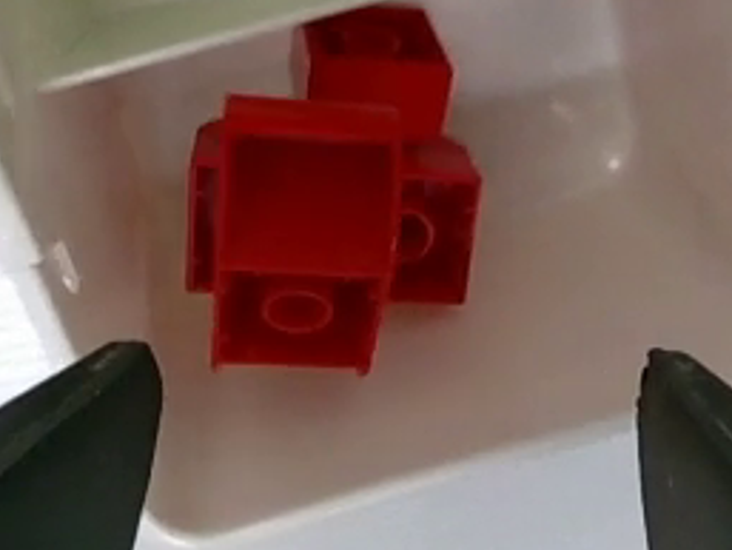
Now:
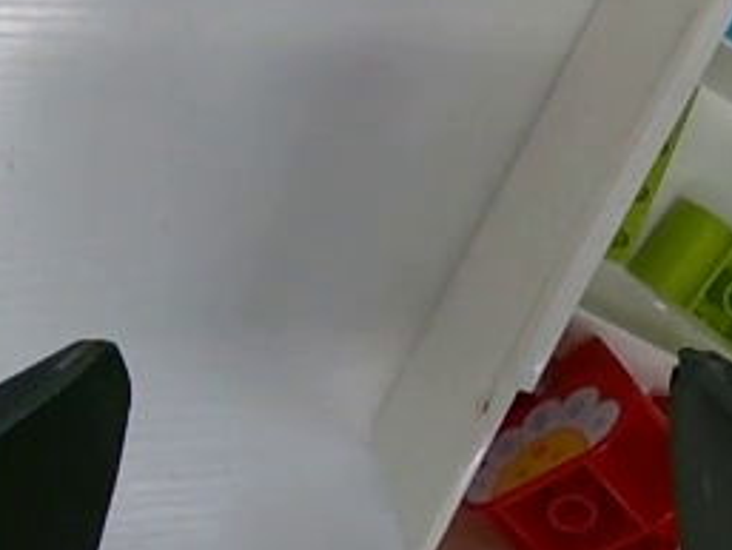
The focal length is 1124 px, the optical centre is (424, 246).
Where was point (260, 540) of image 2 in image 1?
hidden
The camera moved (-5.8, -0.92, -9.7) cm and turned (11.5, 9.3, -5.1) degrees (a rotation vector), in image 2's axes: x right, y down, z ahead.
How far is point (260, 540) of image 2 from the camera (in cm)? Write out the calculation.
In image 1: hidden, so can't triangulate
Estimated depth ≈ 37.7 cm
